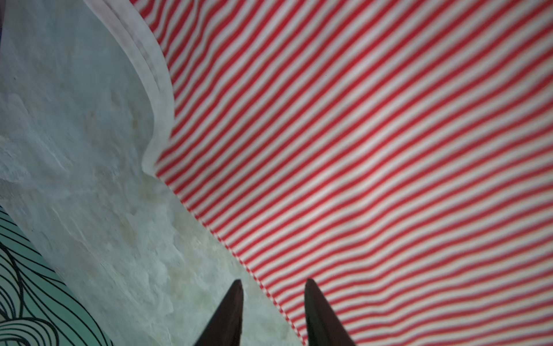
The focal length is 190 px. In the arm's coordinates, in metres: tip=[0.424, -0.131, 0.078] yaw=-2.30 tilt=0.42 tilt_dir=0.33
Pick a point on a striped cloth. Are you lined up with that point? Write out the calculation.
Striped cloth: at (358, 152)
Going straight down, the gripper lands at: (301, 222)
Error right in the picture ~ 0.036 m
Error up in the picture ~ 0.054 m
Picture right, in the arm's axes = (cos(yaw), sin(yaw)) = (cos(-2.30), sin(-2.30)) = (-0.666, -0.746)
Picture up, in the arm's axes = (-sin(yaw), cos(yaw)) = (0.746, -0.666)
Move = error right * picture right + error up * picture up = 0.036 * (-0.666, -0.746) + 0.054 * (0.746, -0.666) = (0.016, -0.063) m
Target = tip + move = (0.424, -0.131) + (0.016, -0.063) = (0.440, -0.194) m
Length of the move = sqrt(0.016**2 + (-0.063)**2) = 0.065 m
Lined up (within 0.02 m)? 0.065 >= 0.02, so no
